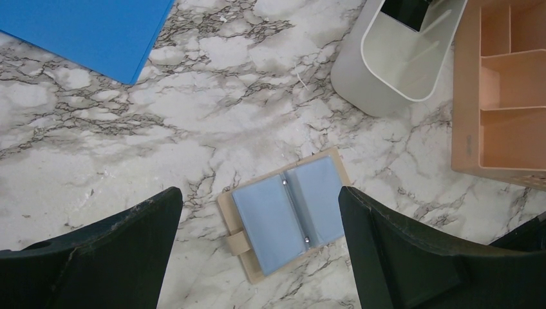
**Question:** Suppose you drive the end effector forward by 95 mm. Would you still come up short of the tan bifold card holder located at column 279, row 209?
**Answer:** no

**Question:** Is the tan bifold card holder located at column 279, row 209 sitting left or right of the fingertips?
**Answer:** right

